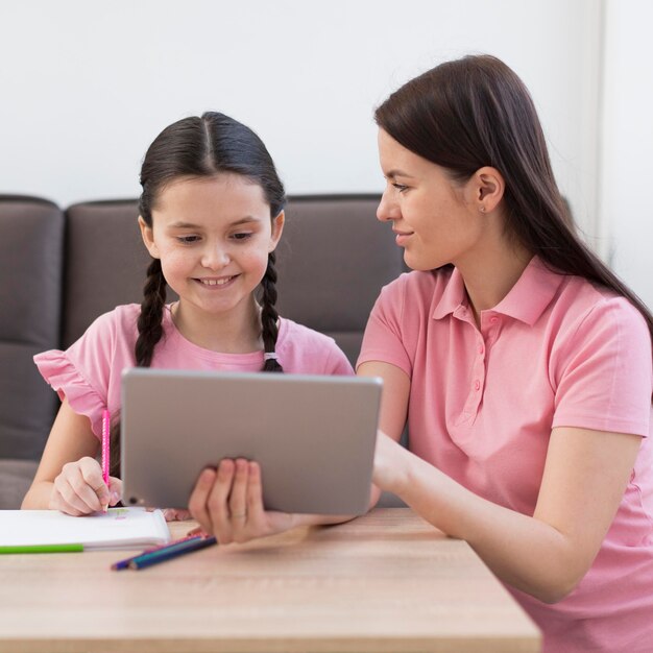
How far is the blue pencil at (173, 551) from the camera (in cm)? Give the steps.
Edge pixels: (130, 565), (215, 537)
True span parallel to the image plane ≈ 9.0 cm
Apparent span = √((215 - 130)² + (565 - 537)²) = 89 px
Focal length ≈ 960 px
Distance from the camera = focal length × true span / apparent span = 960 × 9.0 / 89 = 97.1 cm
